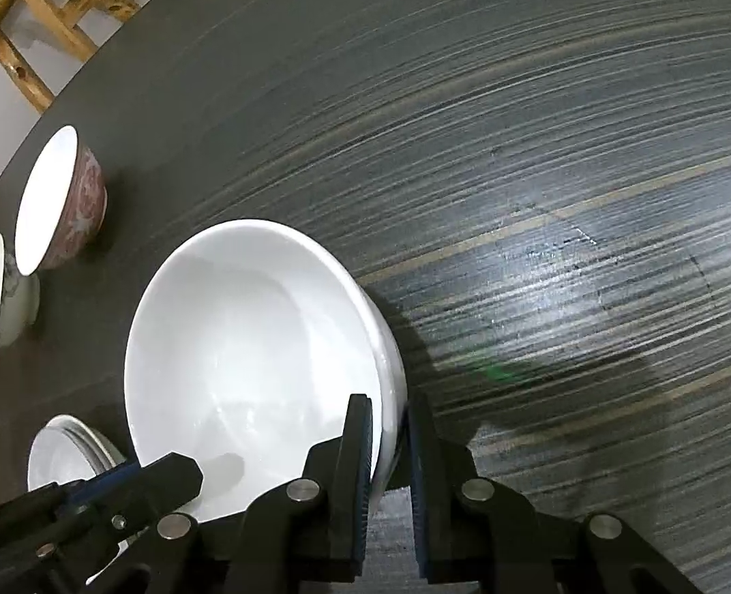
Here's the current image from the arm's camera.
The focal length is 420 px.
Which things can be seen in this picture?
There are several bowls on a dark streaked table, a black gripper, and some light wooden furniture legs.
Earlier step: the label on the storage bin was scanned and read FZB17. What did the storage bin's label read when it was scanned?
FZB17
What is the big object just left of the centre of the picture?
A white bowl
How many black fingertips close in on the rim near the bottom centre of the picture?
Two black fingertips close in on the rim.
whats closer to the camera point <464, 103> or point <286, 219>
Point <464, 103> is closer to the camera.
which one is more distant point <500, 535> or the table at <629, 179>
It would be the table at <629, 179>.
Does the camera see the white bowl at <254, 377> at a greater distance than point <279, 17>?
No
